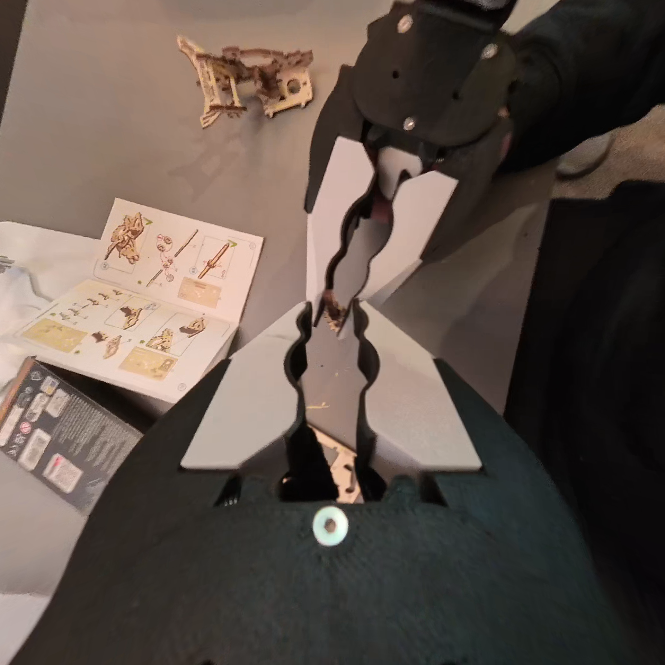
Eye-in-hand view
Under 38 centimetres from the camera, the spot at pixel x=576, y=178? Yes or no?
No
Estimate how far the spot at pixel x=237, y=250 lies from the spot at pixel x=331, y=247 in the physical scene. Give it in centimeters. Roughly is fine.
It comes to 16 centimetres.
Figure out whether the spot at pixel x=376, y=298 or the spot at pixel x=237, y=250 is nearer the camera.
The spot at pixel x=376, y=298, by the look of it.
